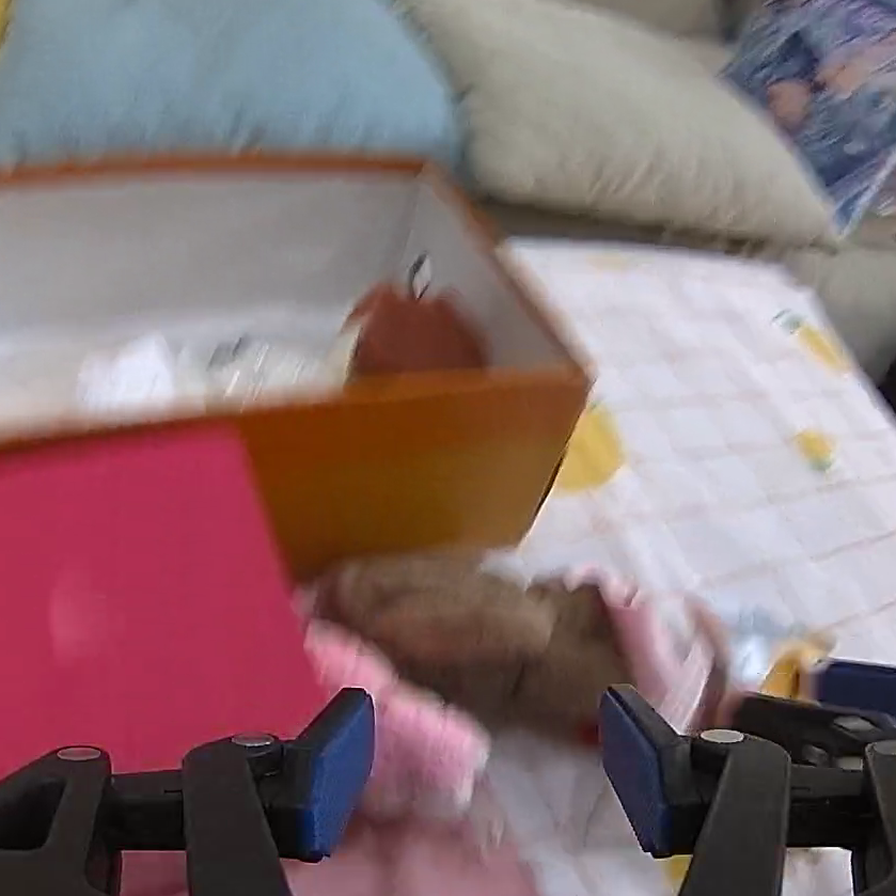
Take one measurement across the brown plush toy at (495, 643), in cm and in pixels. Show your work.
True size ~ 12.3 cm
Edges: (316, 596), (628, 679)
Apparent size = sqrt((628 - 316)**2 + (679 - 596)**2) = 323 px
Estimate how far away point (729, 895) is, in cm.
6.6
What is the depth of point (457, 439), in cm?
31.6
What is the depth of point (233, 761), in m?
0.094
